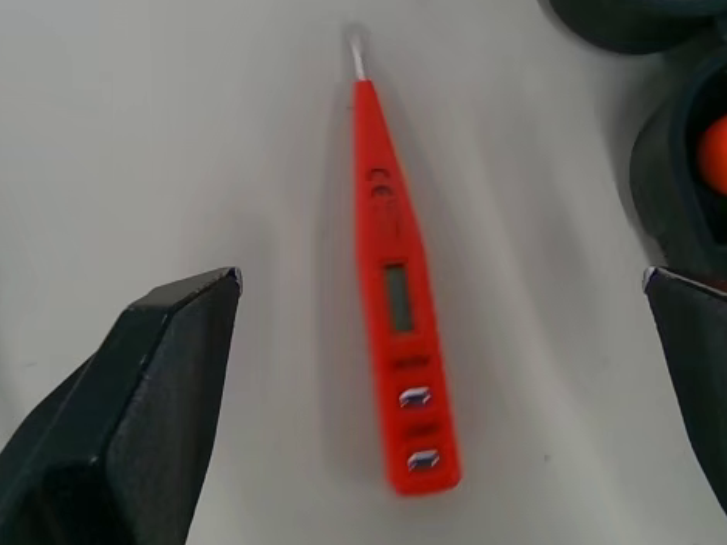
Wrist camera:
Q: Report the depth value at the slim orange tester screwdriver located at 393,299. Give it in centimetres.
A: Estimated at 15 cm.
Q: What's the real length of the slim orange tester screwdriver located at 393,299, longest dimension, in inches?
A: I'd say 5 in.
